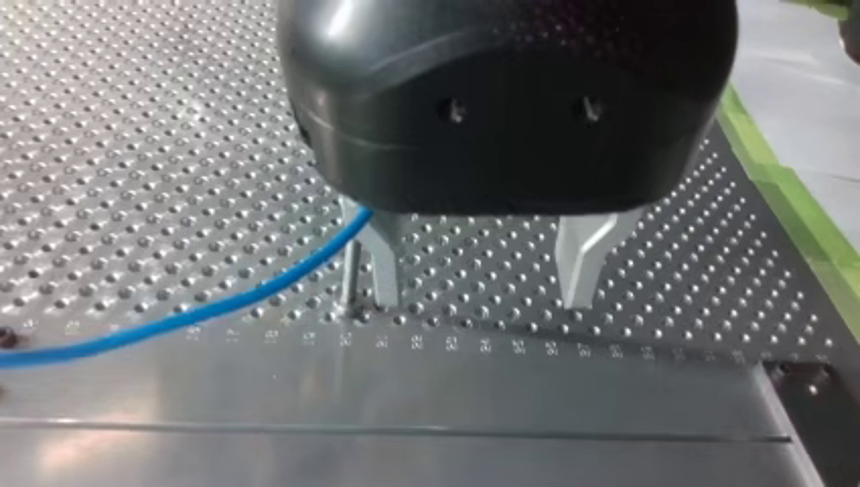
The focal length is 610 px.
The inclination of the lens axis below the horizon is 43 deg.
